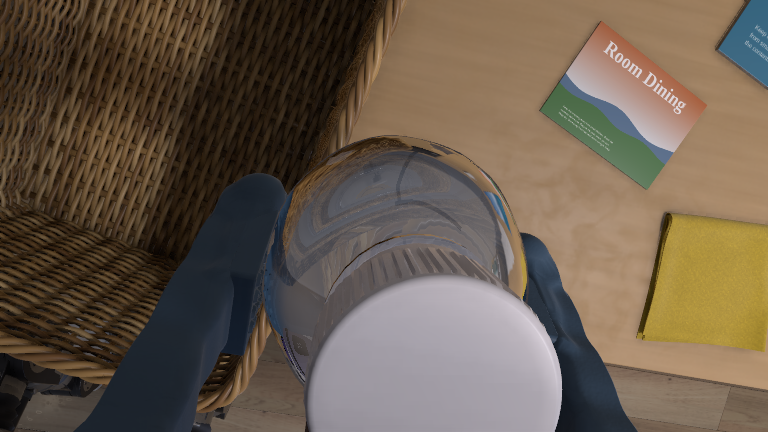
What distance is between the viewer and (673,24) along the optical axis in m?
0.49

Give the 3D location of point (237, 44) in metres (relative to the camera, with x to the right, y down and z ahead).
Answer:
(-0.135, -0.158, 0.449)

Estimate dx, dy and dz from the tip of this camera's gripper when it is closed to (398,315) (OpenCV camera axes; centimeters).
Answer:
(0.1, 0.1, -8.1)

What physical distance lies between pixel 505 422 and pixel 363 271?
2.5 cm

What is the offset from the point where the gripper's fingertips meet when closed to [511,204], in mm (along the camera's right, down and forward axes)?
(131, -22, 367)

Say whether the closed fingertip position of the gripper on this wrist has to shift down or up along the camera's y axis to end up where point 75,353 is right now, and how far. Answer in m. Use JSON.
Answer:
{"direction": "down", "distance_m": 0.074}

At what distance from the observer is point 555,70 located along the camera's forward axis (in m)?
0.49

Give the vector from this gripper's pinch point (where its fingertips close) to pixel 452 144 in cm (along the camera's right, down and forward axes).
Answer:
(6.8, -8.2, 35.2)

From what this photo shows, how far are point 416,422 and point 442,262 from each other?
19mm

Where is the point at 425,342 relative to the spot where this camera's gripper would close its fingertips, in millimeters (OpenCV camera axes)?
(4, 4, -80)

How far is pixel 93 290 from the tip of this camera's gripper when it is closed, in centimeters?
33.3

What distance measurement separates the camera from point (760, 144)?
20.39 inches

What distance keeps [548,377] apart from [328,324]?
0.087 feet

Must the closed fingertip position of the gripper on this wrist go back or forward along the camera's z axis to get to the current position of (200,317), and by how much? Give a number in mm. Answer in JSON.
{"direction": "back", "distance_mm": 51}

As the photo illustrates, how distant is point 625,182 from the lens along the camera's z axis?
0.51m

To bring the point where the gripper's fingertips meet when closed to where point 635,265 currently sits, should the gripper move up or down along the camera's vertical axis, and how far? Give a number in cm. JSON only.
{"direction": "down", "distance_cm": 4.3}

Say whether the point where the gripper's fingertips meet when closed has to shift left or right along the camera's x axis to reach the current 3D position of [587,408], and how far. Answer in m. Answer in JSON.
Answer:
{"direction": "right", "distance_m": 0.037}

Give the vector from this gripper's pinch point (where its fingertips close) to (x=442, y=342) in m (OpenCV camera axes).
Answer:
(0.006, 0.004, -0.080)

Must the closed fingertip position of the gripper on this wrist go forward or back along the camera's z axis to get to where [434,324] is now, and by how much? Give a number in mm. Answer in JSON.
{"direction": "back", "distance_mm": 80}

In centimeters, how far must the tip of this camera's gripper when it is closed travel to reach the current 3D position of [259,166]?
35.6
